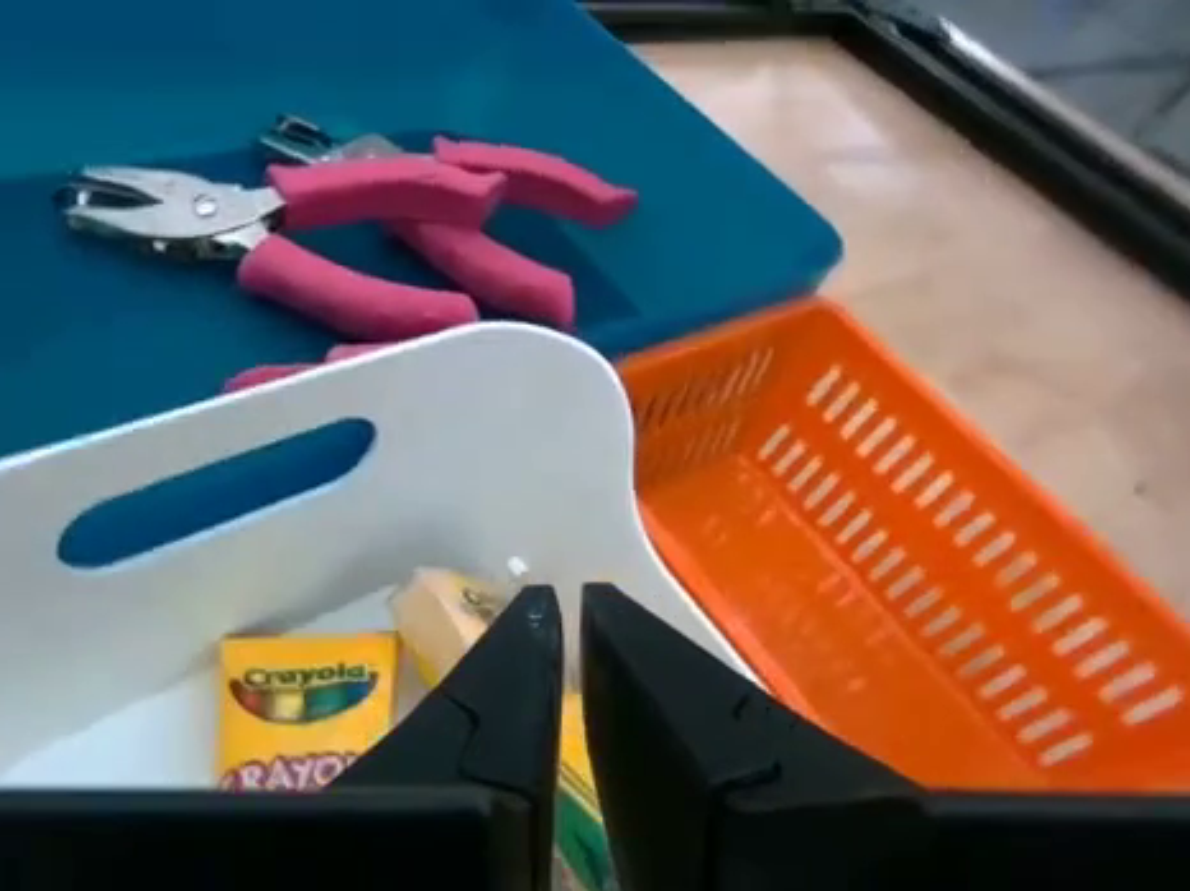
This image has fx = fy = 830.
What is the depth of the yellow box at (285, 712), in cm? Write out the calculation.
Actual size ~ 3.3 cm
Edge pixels: (220, 712), (391, 712)
Size in pixels = 391 - 220 = 171 px
Depth = focal length * actual size / size in pixels = 830 * 3.3 / 171 = 16.0 cm
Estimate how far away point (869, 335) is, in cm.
23.3
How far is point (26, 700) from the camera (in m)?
0.145
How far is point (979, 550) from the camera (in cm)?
22.3
